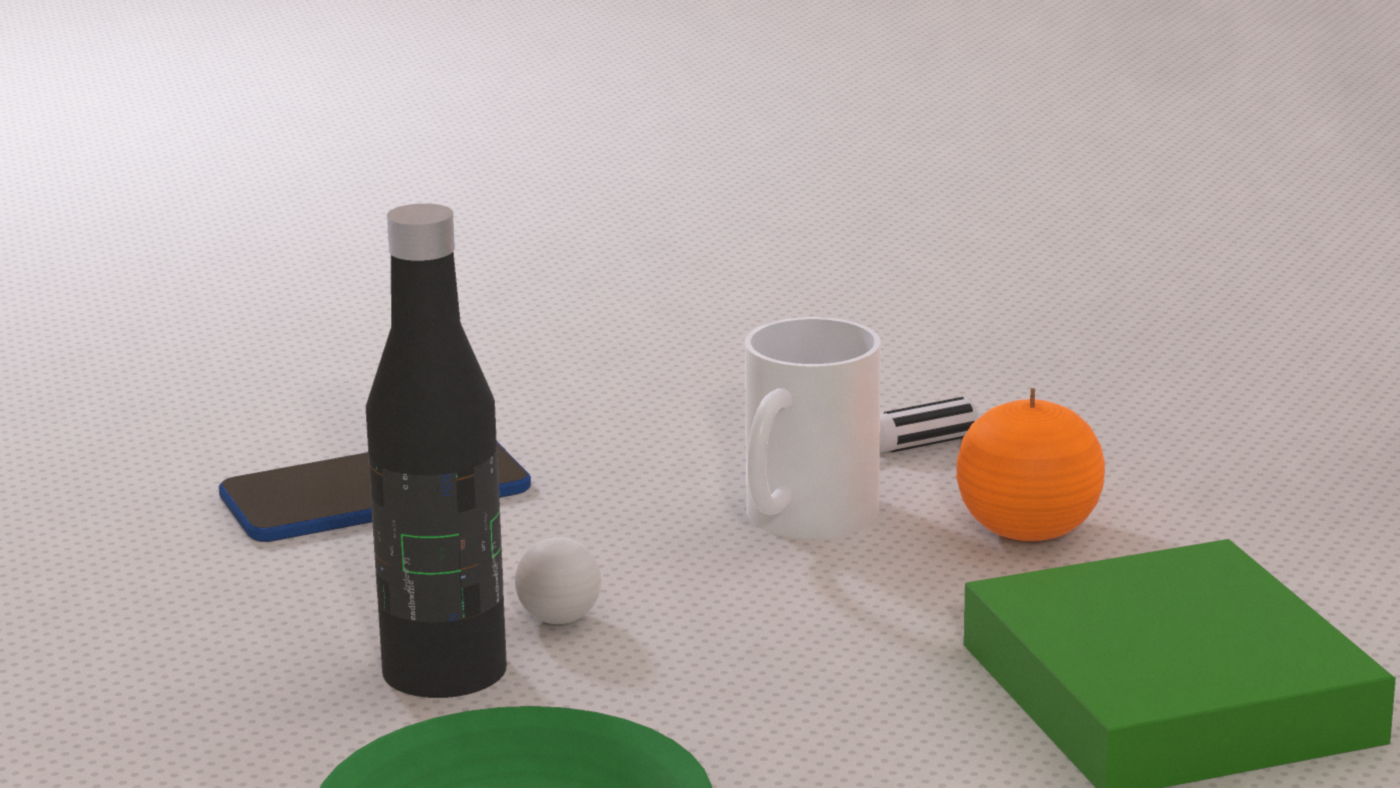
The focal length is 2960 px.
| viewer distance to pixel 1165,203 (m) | 2.05 |
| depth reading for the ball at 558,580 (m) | 1.44 |
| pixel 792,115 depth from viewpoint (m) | 2.26 |
